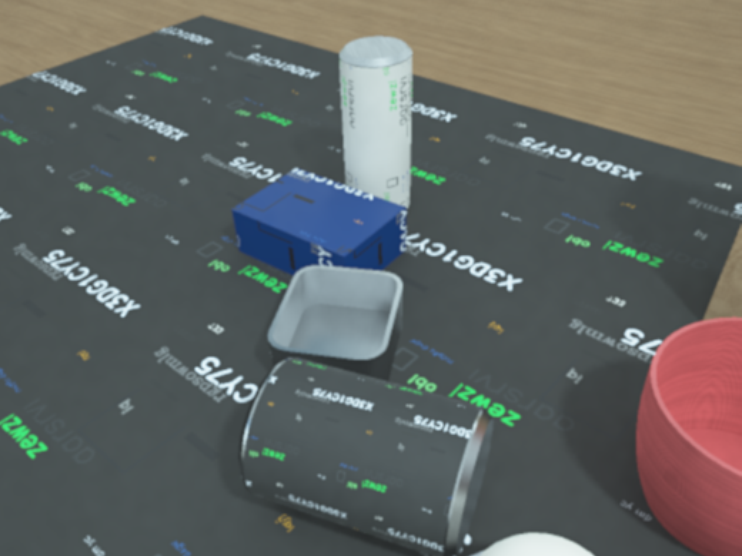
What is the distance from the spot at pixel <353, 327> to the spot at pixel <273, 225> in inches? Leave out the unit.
4

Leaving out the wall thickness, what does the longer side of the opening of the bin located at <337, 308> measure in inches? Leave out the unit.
3

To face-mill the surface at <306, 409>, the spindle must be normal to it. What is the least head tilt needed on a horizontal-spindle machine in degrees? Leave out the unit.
72

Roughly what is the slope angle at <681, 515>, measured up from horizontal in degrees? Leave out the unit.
77

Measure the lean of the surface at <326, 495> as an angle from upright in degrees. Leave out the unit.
14

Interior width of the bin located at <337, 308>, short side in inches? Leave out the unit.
3

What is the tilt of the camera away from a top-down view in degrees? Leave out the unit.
52

